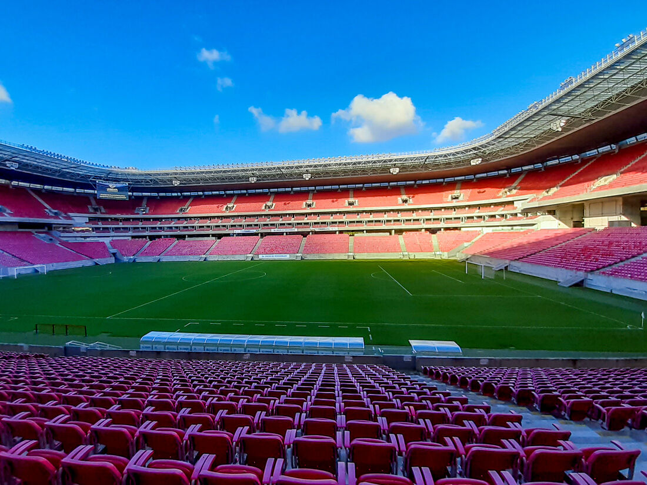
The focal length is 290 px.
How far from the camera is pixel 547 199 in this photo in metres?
35.5

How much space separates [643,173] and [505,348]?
28.0 metres

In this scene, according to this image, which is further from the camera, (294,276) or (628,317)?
(294,276)

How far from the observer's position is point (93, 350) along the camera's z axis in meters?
11.8

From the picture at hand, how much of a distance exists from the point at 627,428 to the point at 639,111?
3499 cm

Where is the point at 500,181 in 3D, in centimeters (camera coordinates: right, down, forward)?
(3165, -1096, 5131)

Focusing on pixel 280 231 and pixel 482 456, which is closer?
pixel 482 456

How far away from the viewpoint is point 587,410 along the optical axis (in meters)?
4.96

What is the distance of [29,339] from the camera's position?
13.5m

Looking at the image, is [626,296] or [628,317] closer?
[628,317]

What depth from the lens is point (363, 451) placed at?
263 centimetres

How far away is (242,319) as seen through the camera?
16422 mm

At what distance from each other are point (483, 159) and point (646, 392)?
4548 centimetres

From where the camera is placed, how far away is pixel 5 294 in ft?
76.2

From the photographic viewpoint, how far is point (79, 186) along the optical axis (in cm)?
5544

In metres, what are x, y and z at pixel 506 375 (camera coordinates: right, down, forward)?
(5.04, 3.66, 7.88)

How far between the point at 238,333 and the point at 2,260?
3903 cm

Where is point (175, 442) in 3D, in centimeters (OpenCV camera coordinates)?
(-146, 197, 282)

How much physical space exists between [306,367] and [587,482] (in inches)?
328

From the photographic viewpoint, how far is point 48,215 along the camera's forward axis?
4644 centimetres

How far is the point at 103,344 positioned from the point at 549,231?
42455 millimetres

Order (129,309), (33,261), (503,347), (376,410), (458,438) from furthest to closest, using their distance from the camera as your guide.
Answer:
(33,261)
(129,309)
(503,347)
(376,410)
(458,438)

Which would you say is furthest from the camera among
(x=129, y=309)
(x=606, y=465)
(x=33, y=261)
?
(x=33, y=261)
